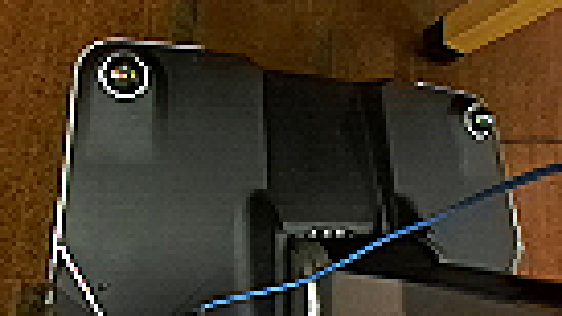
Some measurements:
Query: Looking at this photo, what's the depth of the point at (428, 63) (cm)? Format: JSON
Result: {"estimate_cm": 101.8}
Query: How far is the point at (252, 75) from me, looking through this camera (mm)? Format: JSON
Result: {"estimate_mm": 487}
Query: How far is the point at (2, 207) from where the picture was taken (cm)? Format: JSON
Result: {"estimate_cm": 58.7}
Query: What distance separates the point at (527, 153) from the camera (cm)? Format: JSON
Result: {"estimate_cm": 111.4}
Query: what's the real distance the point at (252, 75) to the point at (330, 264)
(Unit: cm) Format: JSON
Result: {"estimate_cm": 26.8}
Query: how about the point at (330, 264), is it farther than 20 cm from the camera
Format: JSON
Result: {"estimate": true}
